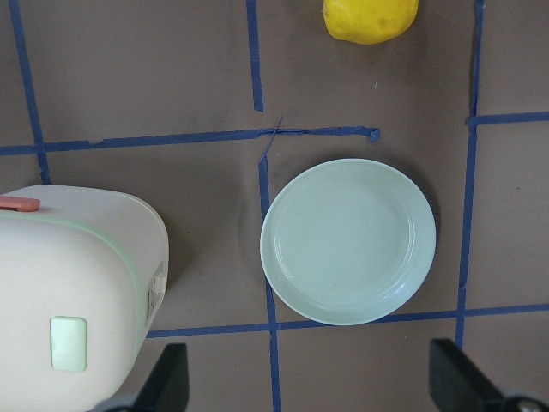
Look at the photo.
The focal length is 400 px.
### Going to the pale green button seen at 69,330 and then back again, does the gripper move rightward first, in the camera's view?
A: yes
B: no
B: no

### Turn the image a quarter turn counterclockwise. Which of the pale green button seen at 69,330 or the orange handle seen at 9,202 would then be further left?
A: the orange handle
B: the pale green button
A: the orange handle

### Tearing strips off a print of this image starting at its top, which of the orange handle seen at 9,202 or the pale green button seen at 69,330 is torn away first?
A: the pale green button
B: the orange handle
B: the orange handle

